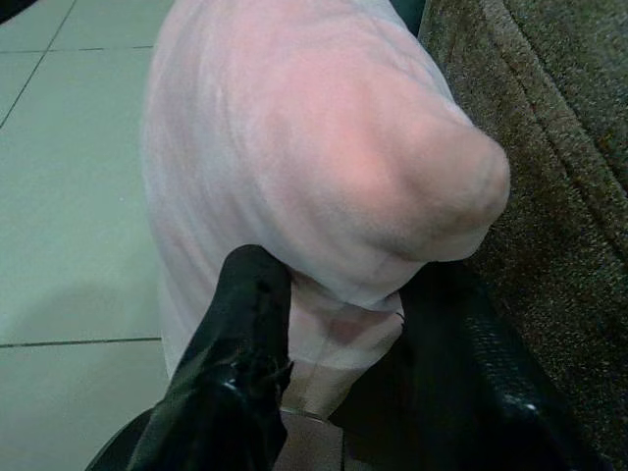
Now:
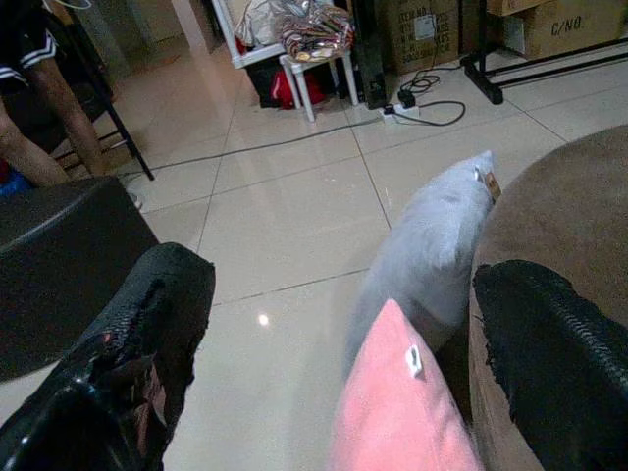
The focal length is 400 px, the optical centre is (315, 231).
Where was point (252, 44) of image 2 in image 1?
out of view
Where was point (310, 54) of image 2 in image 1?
out of view
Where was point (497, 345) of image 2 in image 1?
on the gripper
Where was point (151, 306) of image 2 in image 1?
on the gripper
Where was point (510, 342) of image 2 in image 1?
on the gripper
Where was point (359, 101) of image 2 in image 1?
out of view
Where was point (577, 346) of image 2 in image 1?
on the gripper
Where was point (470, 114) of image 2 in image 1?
out of view
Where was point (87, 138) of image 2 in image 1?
out of view
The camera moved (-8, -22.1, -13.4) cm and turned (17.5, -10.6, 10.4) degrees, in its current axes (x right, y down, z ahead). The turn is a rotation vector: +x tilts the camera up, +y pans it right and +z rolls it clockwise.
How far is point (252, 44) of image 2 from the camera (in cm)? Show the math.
In image 1: out of view, so can't triangulate
Estimated depth ≈ 191.3 cm
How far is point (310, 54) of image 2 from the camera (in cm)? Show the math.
In image 1: out of view, so can't triangulate
Estimated depth ≈ 156.4 cm
